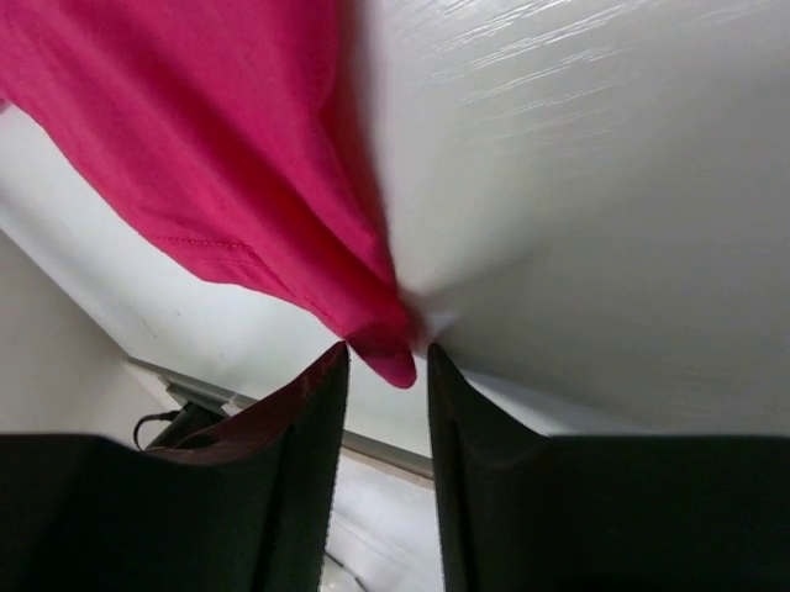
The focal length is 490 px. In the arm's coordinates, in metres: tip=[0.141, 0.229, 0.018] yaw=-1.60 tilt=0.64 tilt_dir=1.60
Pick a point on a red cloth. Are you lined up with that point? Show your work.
Red cloth: pixel (199, 111)
Where the gripper would land if it went straight down: (391, 349)
Error right in the picture ≈ -0.061 m
Error up in the picture ≈ 0.059 m
Picture right, in the arm's axes = (cos(yaw), sin(yaw)) = (cos(-1.60), sin(-1.60)) = (-0.029, -1.000)
Picture up, in the arm's axes = (-sin(yaw), cos(yaw)) = (1.000, -0.029)
Move = error right * picture right + error up * picture up = -0.061 * (-0.029, -1.000) + 0.059 * (1.000, -0.029) = (0.061, 0.059) m
Goal = tip + move = (0.141, 0.229) + (0.061, 0.059) = (0.202, 0.288) m
Distance to move = sqrt(0.061^2 + 0.059^2) = 0.085 m
Lined up (within 0.02 m)? 0.085 >= 0.02, so no
